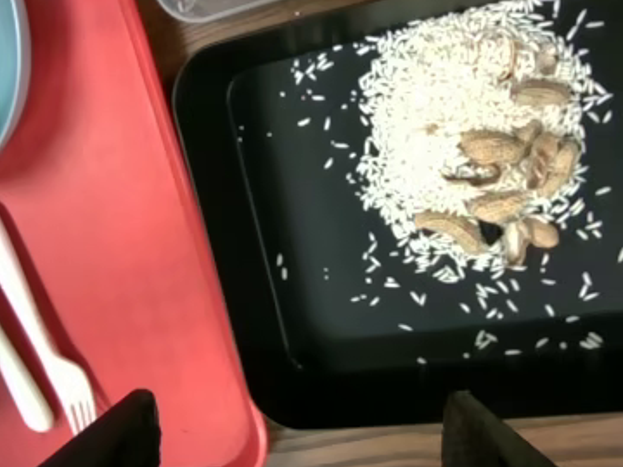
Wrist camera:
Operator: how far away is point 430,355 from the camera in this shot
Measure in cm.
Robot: 29.1 cm.
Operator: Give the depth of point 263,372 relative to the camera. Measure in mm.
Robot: 292 mm.
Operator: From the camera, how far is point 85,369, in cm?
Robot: 34.5 cm.
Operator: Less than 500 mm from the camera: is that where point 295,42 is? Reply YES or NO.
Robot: YES.
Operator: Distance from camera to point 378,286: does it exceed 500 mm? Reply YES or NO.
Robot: NO.
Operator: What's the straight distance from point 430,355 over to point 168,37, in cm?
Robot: 20.9 cm.
